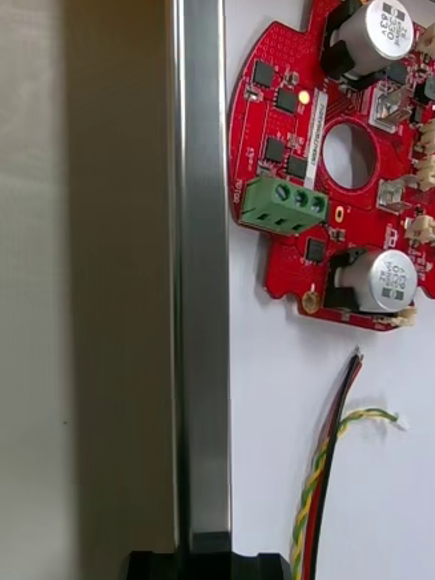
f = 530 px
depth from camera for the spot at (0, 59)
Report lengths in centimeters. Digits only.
10.7
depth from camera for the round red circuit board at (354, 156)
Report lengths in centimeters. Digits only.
17.1
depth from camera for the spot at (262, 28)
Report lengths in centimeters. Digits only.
15.6
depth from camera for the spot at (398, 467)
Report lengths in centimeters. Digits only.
19.0
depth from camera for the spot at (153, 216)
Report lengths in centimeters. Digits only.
12.6
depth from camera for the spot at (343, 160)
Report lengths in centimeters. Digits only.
16.8
